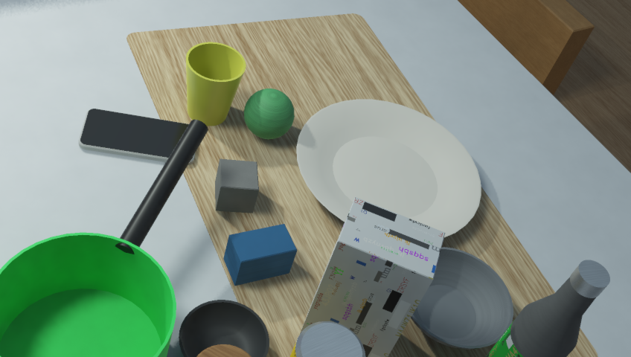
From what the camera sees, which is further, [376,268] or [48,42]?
[48,42]

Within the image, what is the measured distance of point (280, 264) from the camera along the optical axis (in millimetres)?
890

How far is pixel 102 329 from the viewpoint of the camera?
2.656ft

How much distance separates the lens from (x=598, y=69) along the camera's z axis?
2.898 metres

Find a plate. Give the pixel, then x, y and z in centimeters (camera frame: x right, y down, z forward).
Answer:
(388, 163), at (10.0, -2.0, 106.9)

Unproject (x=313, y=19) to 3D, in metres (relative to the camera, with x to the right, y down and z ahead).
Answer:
(-0.003, -0.254, 1.257)

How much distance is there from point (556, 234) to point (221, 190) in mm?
460

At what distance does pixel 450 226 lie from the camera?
3.263 feet

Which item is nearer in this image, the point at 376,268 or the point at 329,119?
the point at 376,268

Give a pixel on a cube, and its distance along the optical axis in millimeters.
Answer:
(236, 186), 924 millimeters

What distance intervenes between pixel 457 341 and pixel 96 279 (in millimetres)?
405

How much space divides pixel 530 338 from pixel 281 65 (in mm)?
578

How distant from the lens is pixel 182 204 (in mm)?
948

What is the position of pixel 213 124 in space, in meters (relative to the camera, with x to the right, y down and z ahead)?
(-0.136, -0.072, 1.044)

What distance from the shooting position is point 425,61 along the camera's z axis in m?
1.252

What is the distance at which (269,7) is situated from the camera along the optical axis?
1254 mm

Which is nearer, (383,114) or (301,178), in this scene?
(301,178)

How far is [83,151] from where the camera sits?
3.174 feet

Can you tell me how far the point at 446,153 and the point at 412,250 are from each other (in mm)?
374
